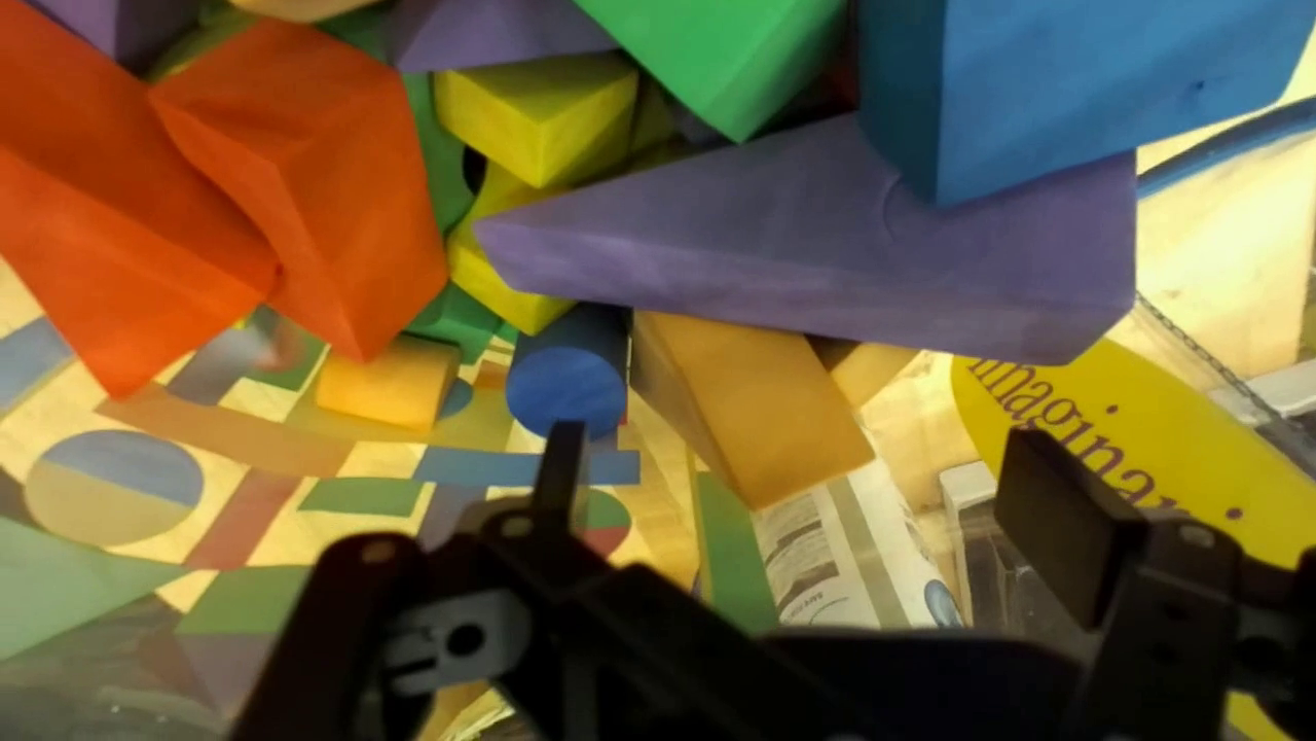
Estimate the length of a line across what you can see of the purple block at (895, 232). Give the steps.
True span ≈ 12.3 cm
Edges: (584, 189), (1133, 266)
Apparent span = sqrt((1133 - 584)^2 + (266 - 189)^2) = 554 px
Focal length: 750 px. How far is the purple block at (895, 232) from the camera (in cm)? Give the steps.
Depth = focal length * true span / apparent span = 750 * 12.3 / 554 = 16.7 cm
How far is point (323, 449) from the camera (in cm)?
22.2
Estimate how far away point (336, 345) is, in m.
0.207
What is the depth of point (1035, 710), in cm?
8.3
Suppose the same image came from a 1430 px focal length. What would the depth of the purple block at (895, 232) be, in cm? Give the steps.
Depth = focal length * true span / apparent span = 1430 * 12.3 / 554 = 31.7 cm
